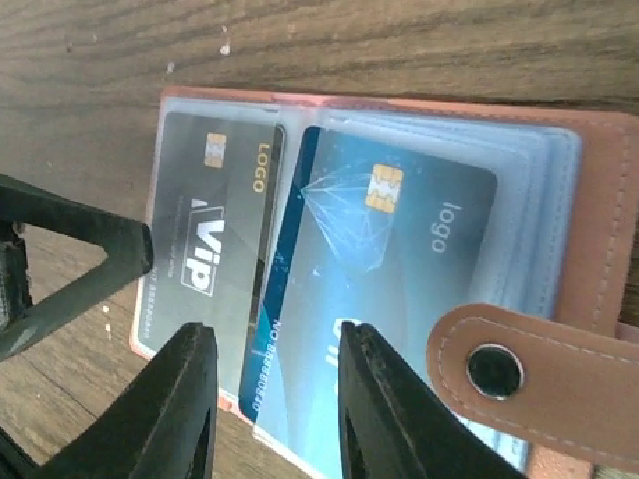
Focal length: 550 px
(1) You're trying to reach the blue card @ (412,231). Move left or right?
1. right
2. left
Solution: 1. right
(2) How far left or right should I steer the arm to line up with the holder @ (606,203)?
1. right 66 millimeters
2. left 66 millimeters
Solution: 1. right 66 millimeters
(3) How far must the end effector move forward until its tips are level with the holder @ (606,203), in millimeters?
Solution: 24 millimeters.
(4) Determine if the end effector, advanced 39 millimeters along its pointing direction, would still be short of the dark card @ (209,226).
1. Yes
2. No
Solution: 1. Yes
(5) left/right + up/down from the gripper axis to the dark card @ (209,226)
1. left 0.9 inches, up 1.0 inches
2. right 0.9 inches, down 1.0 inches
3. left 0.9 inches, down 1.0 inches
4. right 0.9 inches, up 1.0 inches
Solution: 3. left 0.9 inches, down 1.0 inches
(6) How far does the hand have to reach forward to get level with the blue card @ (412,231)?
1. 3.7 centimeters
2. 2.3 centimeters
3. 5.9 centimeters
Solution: 1. 3.7 centimeters
